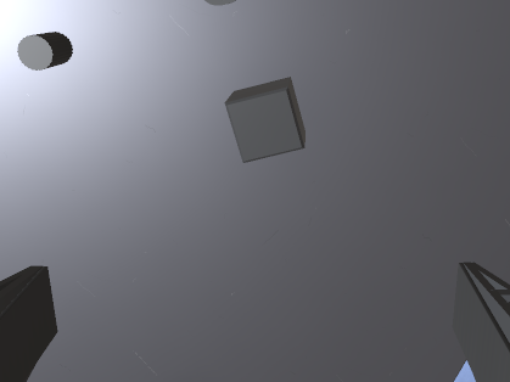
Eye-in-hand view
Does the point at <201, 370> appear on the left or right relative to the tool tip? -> Left, that's it.
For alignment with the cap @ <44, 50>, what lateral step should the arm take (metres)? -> About 0.113 m left.
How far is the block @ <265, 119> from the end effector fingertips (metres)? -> approx 0.130 m
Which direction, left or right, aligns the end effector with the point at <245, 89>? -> Should be left.
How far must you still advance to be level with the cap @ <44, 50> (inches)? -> Estimated 5.6 in.
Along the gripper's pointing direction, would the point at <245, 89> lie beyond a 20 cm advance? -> No.
